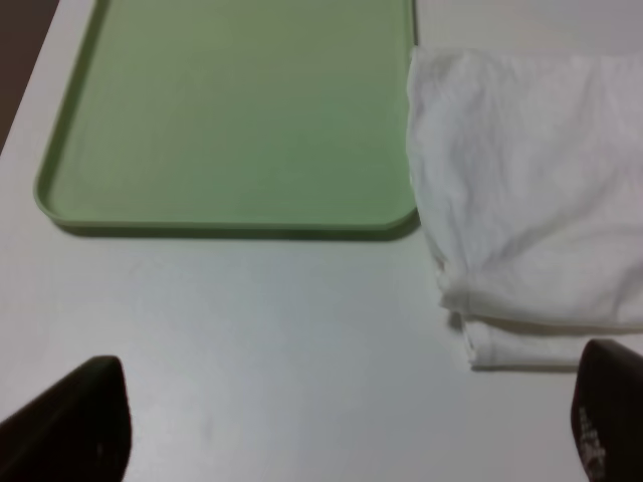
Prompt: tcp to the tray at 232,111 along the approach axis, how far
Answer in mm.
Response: 339

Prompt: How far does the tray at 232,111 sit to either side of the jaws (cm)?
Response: left: 7.1

